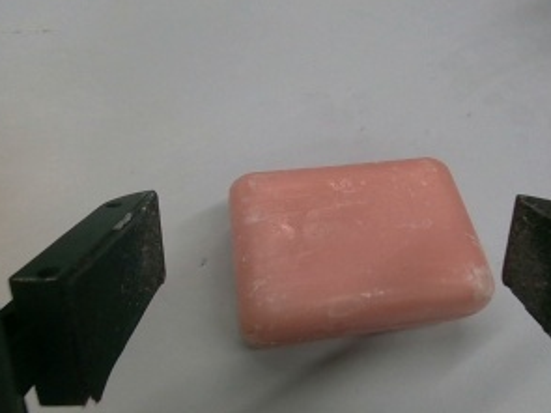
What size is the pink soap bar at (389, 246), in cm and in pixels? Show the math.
Physical size ≈ 7.3 cm
Edge pixels: (234, 262), (475, 238)
Apparent size = √((475 - 234)² + (262 - 238)²) = 242 px
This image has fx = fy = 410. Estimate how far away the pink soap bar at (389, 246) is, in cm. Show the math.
Distance = focal length × physical size / apparent size = 410 × 7.3 / 242 = 12.4 cm
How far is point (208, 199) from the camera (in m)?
0.157
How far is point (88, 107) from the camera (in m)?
0.177
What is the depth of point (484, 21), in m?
0.227
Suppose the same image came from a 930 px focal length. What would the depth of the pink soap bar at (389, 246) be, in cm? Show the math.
Distance = focal length × physical size / apparent size = 930 × 7.3 / 242 = 28.1 cm
